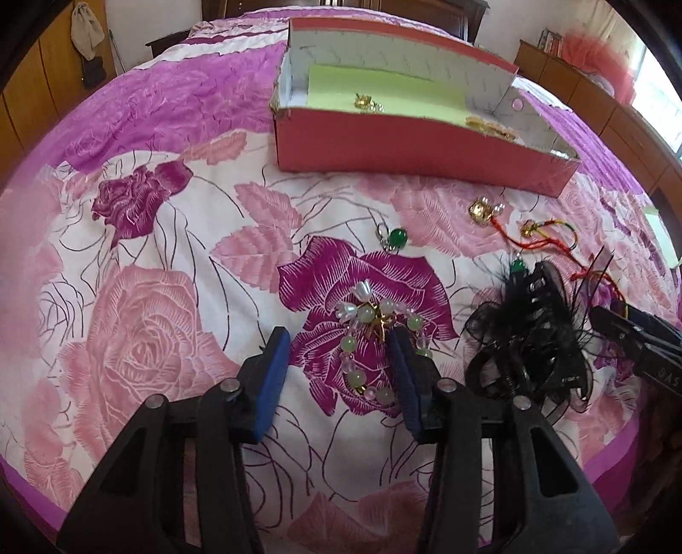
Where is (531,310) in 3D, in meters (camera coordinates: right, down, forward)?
(0.092, 0.018, 0.098)

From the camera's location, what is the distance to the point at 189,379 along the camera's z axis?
0.083m

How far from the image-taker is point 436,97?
239mm

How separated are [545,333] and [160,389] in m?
0.158

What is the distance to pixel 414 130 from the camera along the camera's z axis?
0.130 m

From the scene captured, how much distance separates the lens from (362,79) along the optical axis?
0.737 feet

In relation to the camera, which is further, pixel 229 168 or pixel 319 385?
pixel 229 168

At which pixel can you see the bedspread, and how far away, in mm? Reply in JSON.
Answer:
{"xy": [179, 239], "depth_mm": 109}

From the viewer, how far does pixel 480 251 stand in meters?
0.138

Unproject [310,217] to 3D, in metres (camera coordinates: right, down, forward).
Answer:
(-0.014, -0.029, 0.137)

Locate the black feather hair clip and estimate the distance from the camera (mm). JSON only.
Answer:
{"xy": [533, 337], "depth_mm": 86}

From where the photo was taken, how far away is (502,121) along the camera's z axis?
0.251 meters

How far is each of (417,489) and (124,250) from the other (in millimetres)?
180

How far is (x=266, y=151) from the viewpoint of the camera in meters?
0.163

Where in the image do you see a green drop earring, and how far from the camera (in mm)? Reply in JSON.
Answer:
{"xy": [397, 239], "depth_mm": 136}

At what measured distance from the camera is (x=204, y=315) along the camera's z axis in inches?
3.76

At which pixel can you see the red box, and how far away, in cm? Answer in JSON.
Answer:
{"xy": [409, 149], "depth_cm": 14.4}

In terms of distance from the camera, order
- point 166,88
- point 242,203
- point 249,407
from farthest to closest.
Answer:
point 166,88 > point 242,203 > point 249,407

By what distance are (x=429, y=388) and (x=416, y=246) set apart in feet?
0.264

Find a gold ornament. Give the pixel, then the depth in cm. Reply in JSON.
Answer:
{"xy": [482, 211], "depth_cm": 15.7}

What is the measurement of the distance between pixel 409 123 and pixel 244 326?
13.3cm

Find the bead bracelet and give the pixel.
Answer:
(375,341)

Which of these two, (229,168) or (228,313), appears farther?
(229,168)
